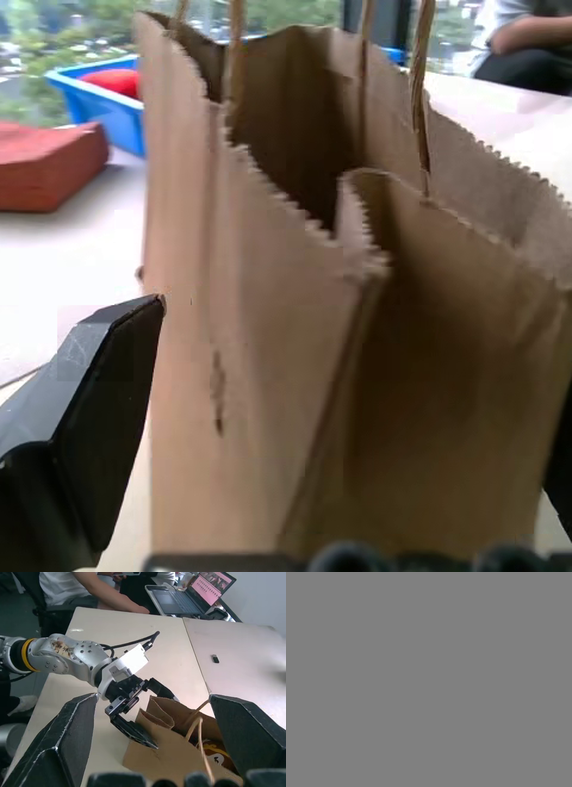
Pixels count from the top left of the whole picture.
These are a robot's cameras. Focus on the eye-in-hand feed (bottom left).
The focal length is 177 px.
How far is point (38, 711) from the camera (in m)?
0.341
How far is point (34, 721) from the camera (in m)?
0.328
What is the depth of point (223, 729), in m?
0.091
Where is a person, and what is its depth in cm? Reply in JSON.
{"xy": [90, 589], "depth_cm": 81.0}
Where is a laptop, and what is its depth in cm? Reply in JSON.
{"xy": [196, 594], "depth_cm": 103.1}
